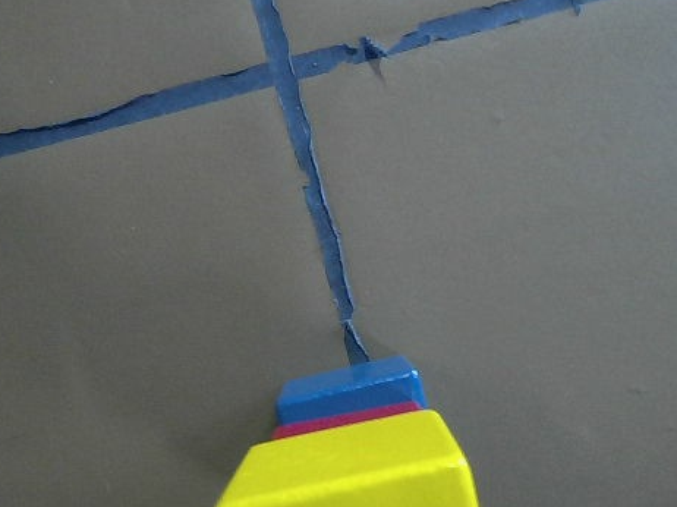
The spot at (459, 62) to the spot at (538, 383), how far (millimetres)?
136 millimetres
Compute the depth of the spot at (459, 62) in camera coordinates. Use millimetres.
283 millimetres
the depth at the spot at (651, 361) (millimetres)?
278 millimetres
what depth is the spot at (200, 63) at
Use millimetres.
280 millimetres
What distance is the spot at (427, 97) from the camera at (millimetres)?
282 millimetres
